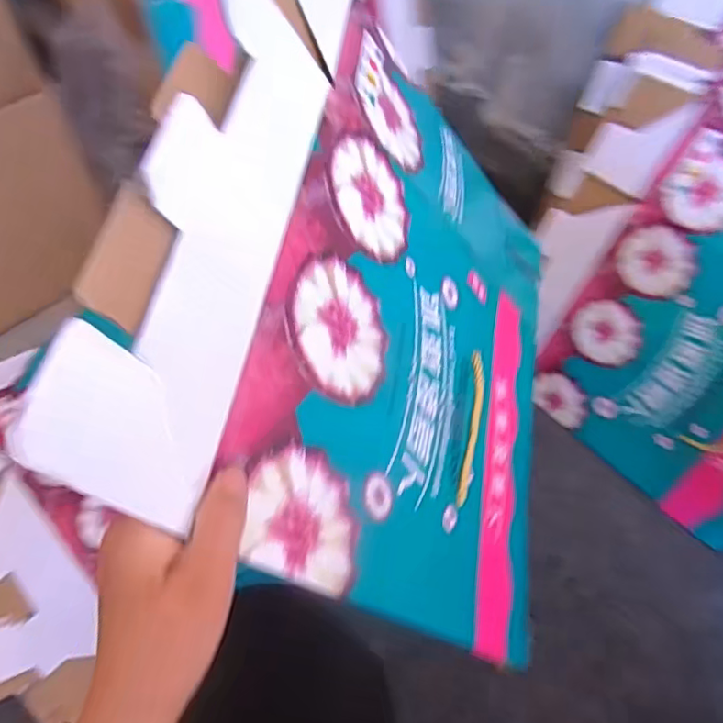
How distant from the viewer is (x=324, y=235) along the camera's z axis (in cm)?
38.5

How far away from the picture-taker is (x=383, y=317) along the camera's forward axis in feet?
1.389

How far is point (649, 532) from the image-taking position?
2.726ft

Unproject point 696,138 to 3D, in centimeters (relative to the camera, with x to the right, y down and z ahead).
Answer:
(41.7, -27.8, 74.8)

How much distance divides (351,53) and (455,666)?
0.651 m

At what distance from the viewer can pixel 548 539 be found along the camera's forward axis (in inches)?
31.82

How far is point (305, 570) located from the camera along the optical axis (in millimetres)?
312

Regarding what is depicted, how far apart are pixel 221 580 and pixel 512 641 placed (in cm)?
31.5

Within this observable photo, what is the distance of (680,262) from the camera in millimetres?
787

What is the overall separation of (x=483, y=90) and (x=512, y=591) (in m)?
0.910

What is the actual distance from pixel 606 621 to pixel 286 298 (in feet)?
2.124

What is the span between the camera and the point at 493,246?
2.004ft

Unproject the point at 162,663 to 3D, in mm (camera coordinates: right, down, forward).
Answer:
(-80, 122, 237)

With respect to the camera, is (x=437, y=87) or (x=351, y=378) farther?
(x=437, y=87)

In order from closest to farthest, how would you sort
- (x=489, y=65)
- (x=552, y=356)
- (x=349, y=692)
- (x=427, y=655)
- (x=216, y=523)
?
(x=216, y=523)
(x=349, y=692)
(x=427, y=655)
(x=552, y=356)
(x=489, y=65)

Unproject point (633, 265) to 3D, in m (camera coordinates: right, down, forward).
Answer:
(0.373, -0.132, 0.825)

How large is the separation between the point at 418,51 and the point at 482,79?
0.129 meters

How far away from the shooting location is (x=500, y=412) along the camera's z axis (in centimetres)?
54.6

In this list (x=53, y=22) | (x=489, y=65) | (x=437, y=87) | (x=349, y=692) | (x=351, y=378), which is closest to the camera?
(x=351, y=378)

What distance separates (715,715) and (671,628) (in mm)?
96

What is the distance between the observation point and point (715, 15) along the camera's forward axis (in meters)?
0.753

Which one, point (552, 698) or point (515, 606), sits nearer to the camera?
point (515, 606)

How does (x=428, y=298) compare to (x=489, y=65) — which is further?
(x=489, y=65)
